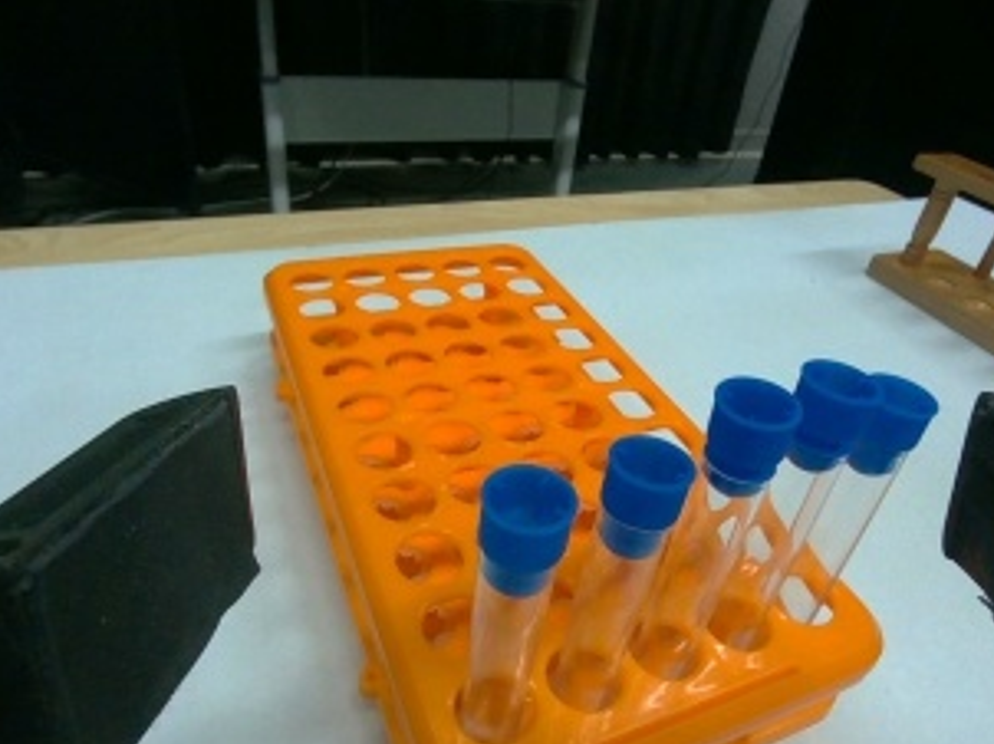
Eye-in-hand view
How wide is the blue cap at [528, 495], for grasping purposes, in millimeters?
About 14 mm across.
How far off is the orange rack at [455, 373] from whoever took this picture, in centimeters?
The camera is 26.0 cm from the orange rack at [455, 373].
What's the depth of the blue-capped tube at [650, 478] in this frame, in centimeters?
Approximately 13.3 cm.
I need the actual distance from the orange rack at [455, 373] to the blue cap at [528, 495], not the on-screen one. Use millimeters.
Around 142 mm, point to point.
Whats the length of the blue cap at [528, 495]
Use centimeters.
I'd put the blue cap at [528, 495] at 2.2 cm.
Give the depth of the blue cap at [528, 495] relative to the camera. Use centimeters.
The camera is 12.2 cm from the blue cap at [528, 495].
